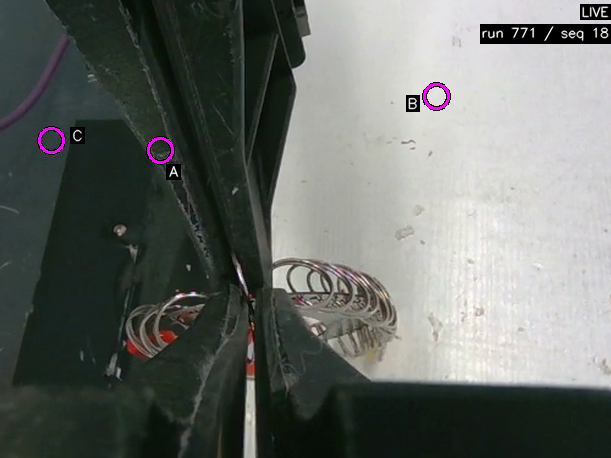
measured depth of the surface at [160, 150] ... 133 millimetres
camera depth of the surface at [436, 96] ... 362 millimetres
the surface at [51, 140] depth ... 394 millimetres
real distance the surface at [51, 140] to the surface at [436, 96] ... 286 millimetres
